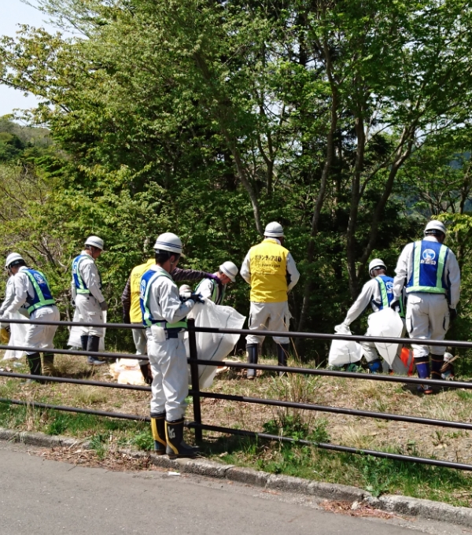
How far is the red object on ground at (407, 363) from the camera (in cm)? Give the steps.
Endpoints: (404, 346), (409, 376)
Physical size ≈ 41.4 cm
Size in pixels = sqrt((409 - 404)^2 + (376 - 346)^2) = 30 px
Focal length ≈ 630 px
Distance = focal length * physical size / size in pixels = 630 * 41.4 / 30 = 869.4 cm
